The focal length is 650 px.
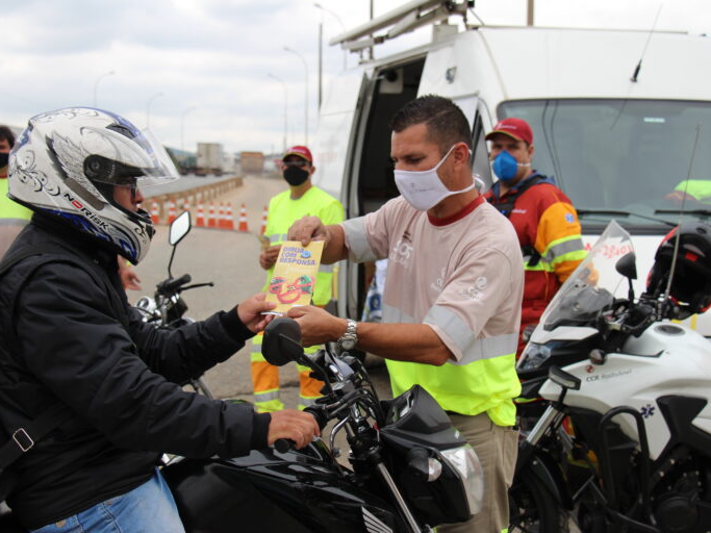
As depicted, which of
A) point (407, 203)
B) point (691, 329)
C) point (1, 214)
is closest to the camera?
point (407, 203)

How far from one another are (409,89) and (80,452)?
6.51 meters

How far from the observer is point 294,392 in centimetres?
593

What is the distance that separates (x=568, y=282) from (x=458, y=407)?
3.74 ft

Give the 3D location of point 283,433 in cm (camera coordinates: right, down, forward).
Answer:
(-19, 44, 173)

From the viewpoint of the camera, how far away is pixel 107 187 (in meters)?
1.89

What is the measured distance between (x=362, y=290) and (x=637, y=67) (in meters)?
3.16

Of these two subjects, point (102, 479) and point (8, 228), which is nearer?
point (102, 479)

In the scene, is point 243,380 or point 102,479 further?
point 243,380

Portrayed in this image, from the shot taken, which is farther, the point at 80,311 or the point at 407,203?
the point at 407,203

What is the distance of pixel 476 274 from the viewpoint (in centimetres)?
215

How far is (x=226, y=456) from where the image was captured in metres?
1.72

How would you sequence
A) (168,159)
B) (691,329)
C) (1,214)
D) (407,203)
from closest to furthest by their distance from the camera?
(168,159), (407,203), (691,329), (1,214)

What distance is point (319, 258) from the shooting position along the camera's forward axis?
2.36 metres

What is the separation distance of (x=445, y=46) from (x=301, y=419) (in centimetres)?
420

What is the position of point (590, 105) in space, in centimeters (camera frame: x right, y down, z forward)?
(167, -114, 463)

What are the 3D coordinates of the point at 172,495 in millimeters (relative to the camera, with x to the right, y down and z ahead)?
(-531, 663, 1884)

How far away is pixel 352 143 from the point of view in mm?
6344

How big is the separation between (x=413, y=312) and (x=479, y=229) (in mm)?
434

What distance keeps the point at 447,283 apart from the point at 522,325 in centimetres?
177

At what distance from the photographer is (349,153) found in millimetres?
6297

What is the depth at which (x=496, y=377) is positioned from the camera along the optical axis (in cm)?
233

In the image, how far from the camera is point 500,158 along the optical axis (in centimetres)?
406
